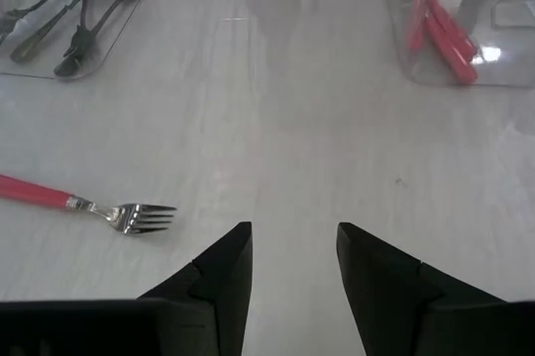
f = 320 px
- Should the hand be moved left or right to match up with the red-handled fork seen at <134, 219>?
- left
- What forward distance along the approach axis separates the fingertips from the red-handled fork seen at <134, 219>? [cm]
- roughly 7.1 cm
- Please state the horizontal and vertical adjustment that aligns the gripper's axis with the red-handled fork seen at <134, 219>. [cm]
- 8.7 cm left, 3.0 cm down
